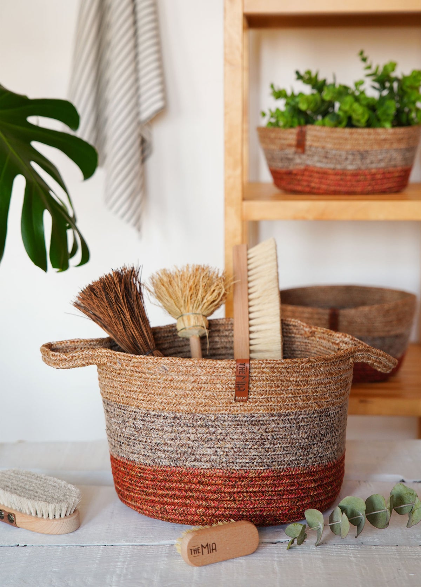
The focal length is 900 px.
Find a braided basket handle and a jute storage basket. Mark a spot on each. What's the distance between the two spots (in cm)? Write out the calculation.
Braided basket handle: at (77, 353), depth ≈ 108.5 cm
Jute storage basket: at (222, 433), depth ≈ 106.1 cm
Offset in the image plane ≈ 19.8 cm
Depth offset = 108.5 - 106.1 = 2.4 cm
Total distance = sqrt(offset in the image plane^2 + depth offset^2) = sqrt(19.8^2 + 2.4^2) = 19.9 cm
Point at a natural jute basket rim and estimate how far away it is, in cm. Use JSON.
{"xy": [125, 359], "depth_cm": 107.7}
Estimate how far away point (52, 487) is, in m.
1.155
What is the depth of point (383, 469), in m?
1.307
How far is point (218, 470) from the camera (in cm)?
107.3
